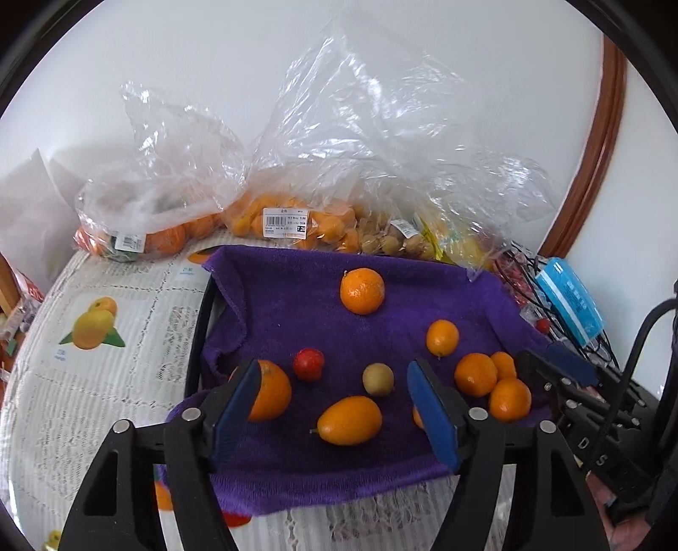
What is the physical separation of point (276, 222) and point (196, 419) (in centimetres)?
26.5

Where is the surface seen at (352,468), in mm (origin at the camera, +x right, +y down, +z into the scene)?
(12, 116, 146)

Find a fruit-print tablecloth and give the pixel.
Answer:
[93,330]

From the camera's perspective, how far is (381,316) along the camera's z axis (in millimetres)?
256

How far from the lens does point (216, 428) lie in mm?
65

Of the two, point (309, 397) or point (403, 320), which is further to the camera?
point (403, 320)

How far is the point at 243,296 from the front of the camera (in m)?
0.223

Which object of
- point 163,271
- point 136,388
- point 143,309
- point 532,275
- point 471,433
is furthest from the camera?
point 532,275

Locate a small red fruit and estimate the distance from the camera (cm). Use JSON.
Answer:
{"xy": [309, 363], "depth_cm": 18.1}

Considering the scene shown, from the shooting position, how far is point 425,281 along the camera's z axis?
0.296 m

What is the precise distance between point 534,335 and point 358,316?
0.206m

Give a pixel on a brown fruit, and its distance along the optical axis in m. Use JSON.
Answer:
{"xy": [378, 378], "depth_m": 0.183}

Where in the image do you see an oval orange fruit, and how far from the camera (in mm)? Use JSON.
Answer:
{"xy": [349, 420], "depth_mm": 148}

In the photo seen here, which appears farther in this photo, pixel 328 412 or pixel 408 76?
pixel 408 76

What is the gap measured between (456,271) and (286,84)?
0.277 meters

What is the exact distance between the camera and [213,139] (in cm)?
16.2

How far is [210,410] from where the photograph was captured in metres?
0.073

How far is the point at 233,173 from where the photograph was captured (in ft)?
0.598

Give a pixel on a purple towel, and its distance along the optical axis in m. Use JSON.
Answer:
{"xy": [296, 305], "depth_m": 0.243}

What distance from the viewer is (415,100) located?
21.7 centimetres

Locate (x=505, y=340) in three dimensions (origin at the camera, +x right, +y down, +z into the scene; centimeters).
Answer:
(19.7, 5.3, 25.1)

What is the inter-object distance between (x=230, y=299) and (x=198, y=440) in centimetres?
15.6
